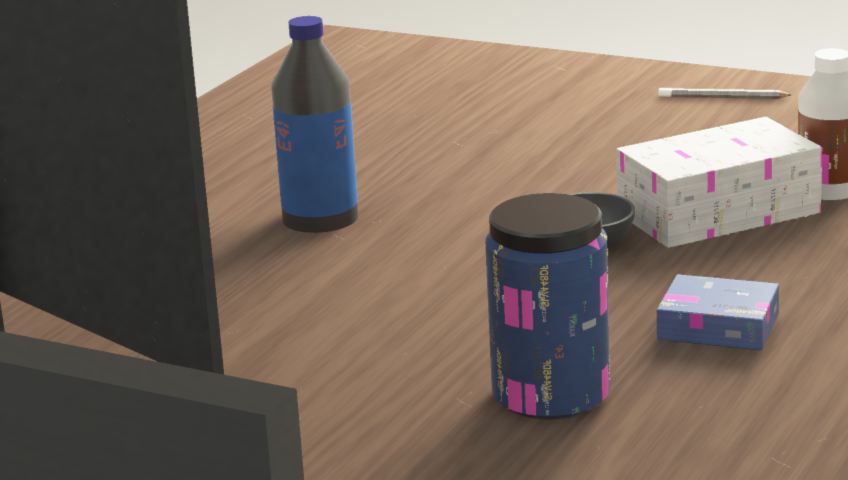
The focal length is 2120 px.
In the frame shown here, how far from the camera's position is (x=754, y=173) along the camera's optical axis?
1.821m

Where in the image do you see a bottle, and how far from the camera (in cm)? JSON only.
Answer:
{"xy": [828, 119], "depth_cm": 186.3}

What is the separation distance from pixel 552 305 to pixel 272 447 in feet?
2.682

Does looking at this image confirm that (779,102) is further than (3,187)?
Yes

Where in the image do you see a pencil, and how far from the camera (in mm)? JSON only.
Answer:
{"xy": [722, 93], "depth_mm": 2150}

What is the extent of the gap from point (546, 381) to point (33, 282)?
0.372 meters

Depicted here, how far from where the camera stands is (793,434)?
149.8cm

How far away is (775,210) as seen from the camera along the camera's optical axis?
6.048 ft

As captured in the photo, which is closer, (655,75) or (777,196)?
(777,196)

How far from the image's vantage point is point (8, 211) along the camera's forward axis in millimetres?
1407

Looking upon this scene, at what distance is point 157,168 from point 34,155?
0.431ft

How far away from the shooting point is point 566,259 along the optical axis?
4.871ft

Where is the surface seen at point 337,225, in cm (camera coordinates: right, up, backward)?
(-7.7, 1.3, -188.6)

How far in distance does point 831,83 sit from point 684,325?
34.1cm

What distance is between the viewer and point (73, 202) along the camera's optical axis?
4.415 ft

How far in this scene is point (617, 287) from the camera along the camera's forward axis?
1.743 meters

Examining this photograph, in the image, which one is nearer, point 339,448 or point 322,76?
point 339,448

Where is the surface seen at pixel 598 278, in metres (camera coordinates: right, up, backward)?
(0.124, -0.027, -1.507)

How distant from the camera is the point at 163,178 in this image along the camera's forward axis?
49.84 inches
